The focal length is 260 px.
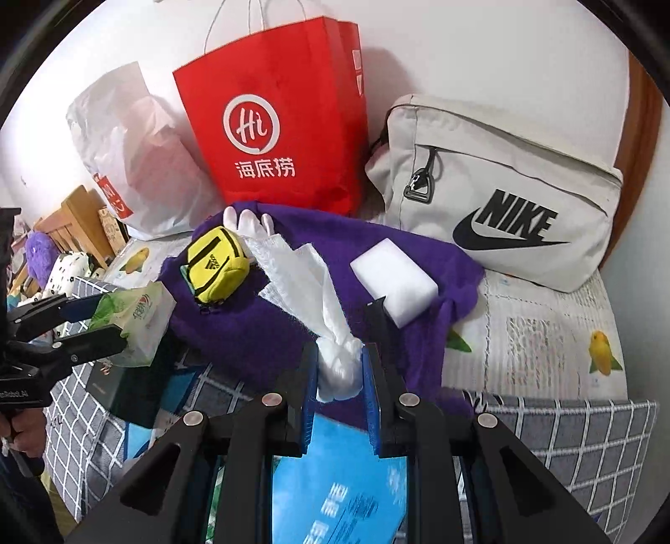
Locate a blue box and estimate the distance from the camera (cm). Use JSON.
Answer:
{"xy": [339, 481], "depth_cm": 11.9}

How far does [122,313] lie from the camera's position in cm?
12.2

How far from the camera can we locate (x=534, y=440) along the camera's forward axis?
0.471 ft

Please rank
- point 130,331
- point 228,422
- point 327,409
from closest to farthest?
point 228,422
point 130,331
point 327,409

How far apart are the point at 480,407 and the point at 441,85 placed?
0.401 metres

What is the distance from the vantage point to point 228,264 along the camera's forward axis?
0.256 m

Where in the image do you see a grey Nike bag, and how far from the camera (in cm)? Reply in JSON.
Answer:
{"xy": [503, 201], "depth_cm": 21.7}

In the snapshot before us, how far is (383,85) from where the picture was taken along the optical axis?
0.951ft

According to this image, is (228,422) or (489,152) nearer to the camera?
(228,422)

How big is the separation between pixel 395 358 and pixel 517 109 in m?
0.397

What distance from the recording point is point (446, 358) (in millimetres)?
220

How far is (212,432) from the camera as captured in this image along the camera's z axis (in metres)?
0.065

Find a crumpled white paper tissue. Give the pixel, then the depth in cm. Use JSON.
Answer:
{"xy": [302, 276], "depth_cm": 13.1}

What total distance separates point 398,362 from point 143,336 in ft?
0.644

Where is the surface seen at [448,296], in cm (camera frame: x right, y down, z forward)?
(9.8, 1.1, 21.9)

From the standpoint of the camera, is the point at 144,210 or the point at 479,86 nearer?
the point at 479,86

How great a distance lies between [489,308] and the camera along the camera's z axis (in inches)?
9.64

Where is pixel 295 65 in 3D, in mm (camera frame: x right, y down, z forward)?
(-47, -225, 190)

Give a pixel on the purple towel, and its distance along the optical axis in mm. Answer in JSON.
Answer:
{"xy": [260, 331], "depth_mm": 255}

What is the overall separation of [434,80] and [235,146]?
29.6 cm

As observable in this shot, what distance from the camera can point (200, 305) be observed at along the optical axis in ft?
0.890
